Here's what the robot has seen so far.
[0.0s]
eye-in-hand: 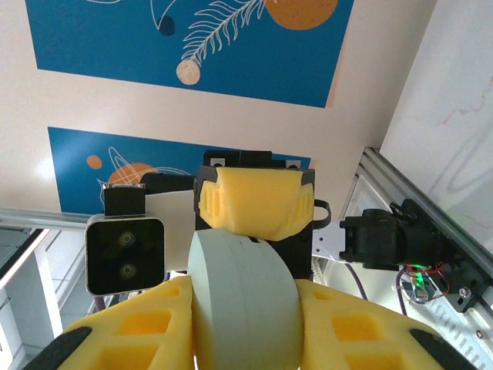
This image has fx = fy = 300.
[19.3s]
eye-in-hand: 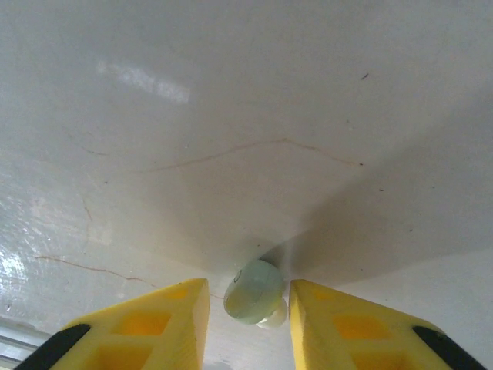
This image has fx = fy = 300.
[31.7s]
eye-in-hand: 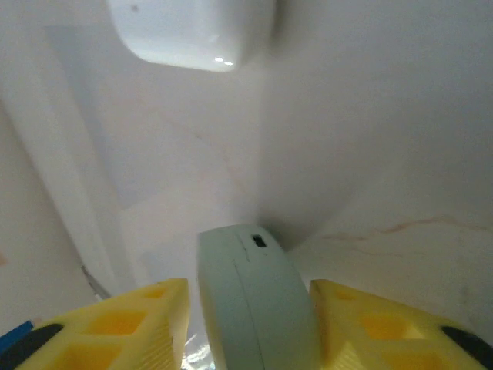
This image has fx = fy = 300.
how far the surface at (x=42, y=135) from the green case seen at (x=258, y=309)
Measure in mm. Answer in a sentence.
The estimated distance from the green case seen at (x=258, y=309) to the surface at (x=42, y=135) is 404 mm.
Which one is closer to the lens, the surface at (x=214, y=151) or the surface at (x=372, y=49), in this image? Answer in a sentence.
The surface at (x=214, y=151) and the surface at (x=372, y=49) differ in depth, and the closer of them is the surface at (x=372, y=49).
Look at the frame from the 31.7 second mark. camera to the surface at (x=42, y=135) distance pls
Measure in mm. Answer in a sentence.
The range from the camera to the surface at (x=42, y=135) is 373 mm.
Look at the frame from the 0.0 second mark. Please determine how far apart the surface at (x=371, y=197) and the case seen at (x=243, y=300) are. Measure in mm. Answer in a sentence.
The segment joining the surface at (x=371, y=197) and the case seen at (x=243, y=300) has a length of 669 mm.
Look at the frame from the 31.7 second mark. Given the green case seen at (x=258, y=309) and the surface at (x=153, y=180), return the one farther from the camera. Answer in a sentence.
Between the green case seen at (x=258, y=309) and the surface at (x=153, y=180), the greater distance from the camera belongs to the surface at (x=153, y=180).
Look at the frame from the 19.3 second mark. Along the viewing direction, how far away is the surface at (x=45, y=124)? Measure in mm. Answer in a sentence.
The distance from the camera to the surface at (x=45, y=124) is 74 mm.
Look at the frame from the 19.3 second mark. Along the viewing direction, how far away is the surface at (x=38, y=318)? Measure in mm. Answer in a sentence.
The range from the camera to the surface at (x=38, y=318) is 140 mm.
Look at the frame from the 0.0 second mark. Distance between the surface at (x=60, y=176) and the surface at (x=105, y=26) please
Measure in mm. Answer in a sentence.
In the real scene, the surface at (x=60, y=176) and the surface at (x=105, y=26) are separated by 370 mm, point to point.
